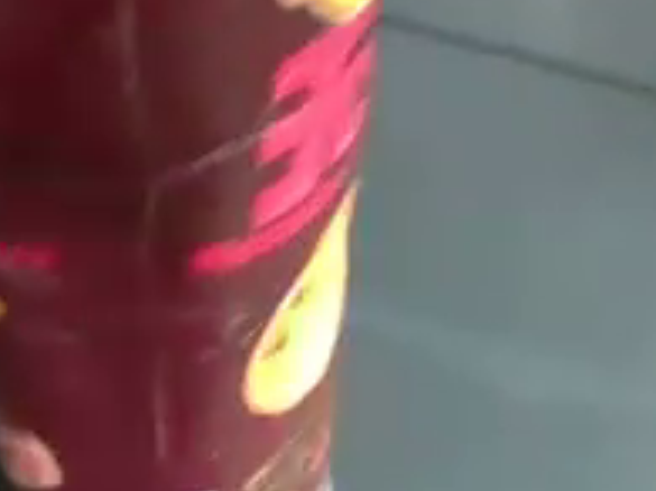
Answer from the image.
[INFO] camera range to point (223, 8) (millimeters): 115
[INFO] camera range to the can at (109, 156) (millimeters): 125
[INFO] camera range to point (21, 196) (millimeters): 131
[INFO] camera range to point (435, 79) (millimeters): 313
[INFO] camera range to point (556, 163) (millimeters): 295
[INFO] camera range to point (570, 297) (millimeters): 263
